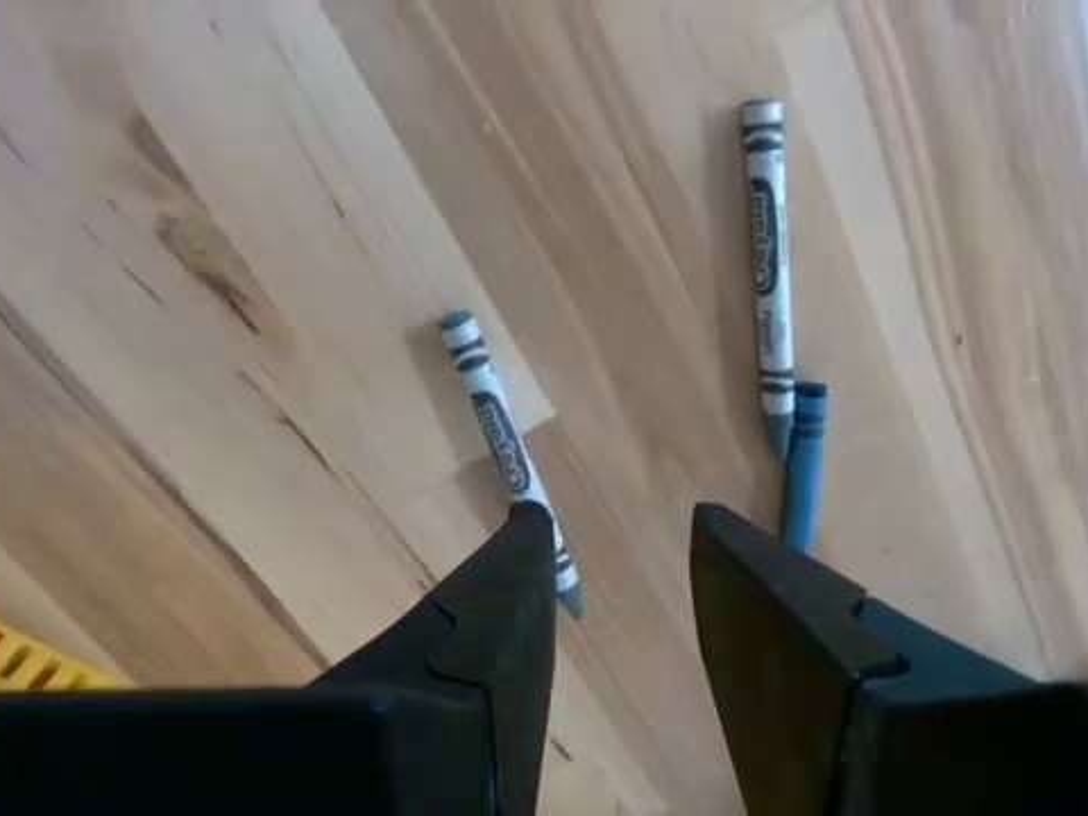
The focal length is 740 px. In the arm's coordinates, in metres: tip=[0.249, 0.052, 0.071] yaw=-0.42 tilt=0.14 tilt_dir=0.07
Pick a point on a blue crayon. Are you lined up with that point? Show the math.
Blue crayon: at (805, 445)
Where the gripper would land: (565, 385)
Offset right in the image ~ 0.065 m
Offset up in the image ~ -0.017 m
Image right, in the arm's axes = (cos(yaw), sin(yaw)) = (cos(-0.42), sin(-0.42)) = (0.913, -0.408)
Image up, in the arm's axes = (-sin(yaw), cos(yaw)) = (0.408, 0.913)
Move = offset right * image right + offset up * image up = 0.065 * (0.913, -0.408) + (-0.017) * (0.408, 0.913) = (0.052, -0.042) m
New position = tip + move = (0.249, 0.052) + (0.052, -0.042) = (0.301, 0.010) m
Distance to move = sqrt(0.052**2 + (-0.042)**2) = 0.067 m
Lined up (within 0.02 m)? 0.067 >= 0.02, so no
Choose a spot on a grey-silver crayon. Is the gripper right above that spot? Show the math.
Grey-silver crayon: at (463, 336)
Where the gripper would land: (565, 385)
Offset right in the image ~ -0.025 m
Offset up in the image ~ 0.015 m
Image right, in the arm's axes = (cos(yaw), sin(yaw)) = (cos(-0.42), sin(-0.42)) = (0.913, -0.408)
Image up, in the arm's axes = (-sin(yaw), cos(yaw)) = (0.408, 0.913)
Move = offset right * image right + offset up * image up = -0.025 * (0.913, -0.408) + 0.015 * (0.408, 0.913) = (-0.017, 0.024) m
New position = tip + move = (0.249, 0.052) + (-0.017, 0.024) = (0.232, 0.076) m
Distance to move = sqrt((-0.017)**2 + 0.024**2) = 0.029 m
Lined up (within 0.02 m)? 0.029 >= 0.02, so no
